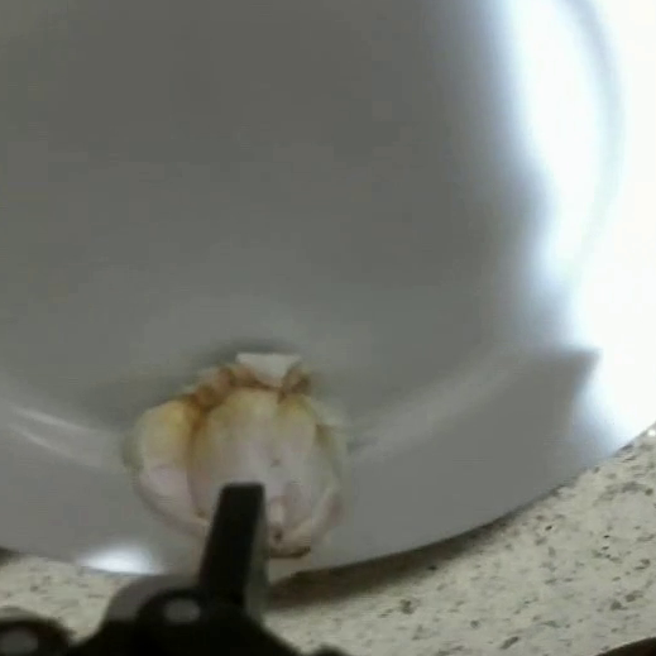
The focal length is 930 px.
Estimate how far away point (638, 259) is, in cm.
20.0
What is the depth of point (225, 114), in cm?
16.9
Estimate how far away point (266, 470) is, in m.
0.203
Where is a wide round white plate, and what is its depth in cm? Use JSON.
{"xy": [231, 188], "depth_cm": 18.1}
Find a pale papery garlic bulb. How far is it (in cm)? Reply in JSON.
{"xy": [245, 441], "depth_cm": 20.5}
